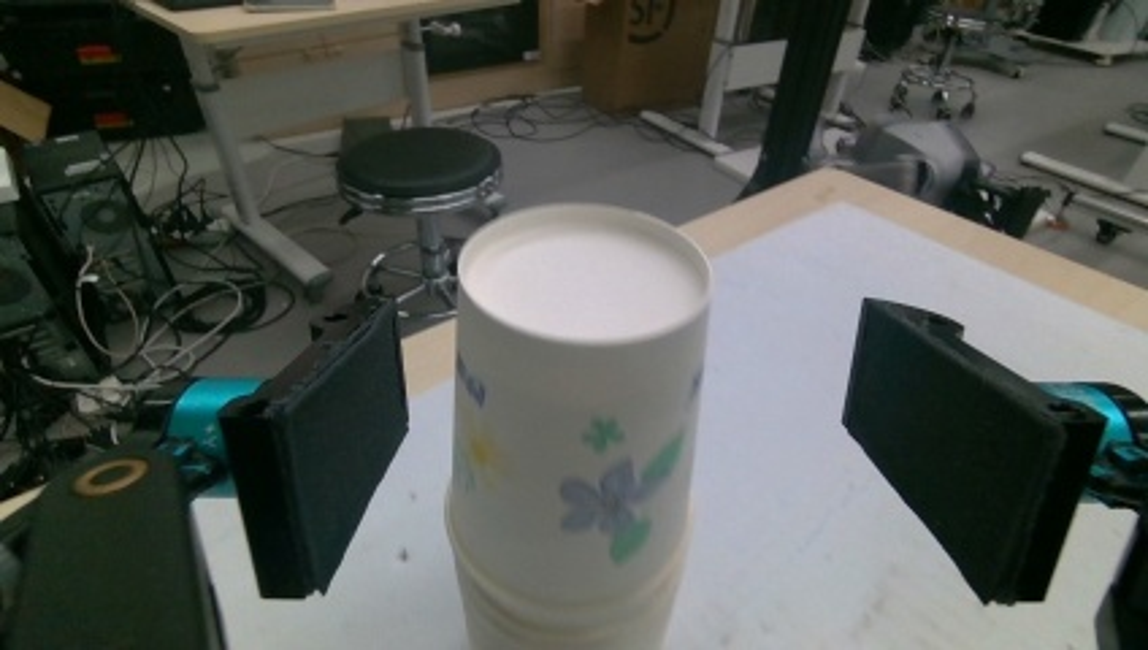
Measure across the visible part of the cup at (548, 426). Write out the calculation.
Physical size ≈ 5.3 cm
Opposite edges: (456, 422), (694, 433)
Size in the image = √((694 - 456)² + (433 - 422)²) = 238 px
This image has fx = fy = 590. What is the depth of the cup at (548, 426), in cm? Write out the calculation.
Depth = focal length · physical size / size in the image = 590 · 5.3 / 238 = 13.1 cm
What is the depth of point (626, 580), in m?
0.142
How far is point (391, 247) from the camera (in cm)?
164.4
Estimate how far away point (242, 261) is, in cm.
157.3
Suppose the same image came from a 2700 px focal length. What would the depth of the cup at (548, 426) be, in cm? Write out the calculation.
Depth = focal length · physical size / size in the image = 2700 · 5.3 / 238 = 60.1 cm
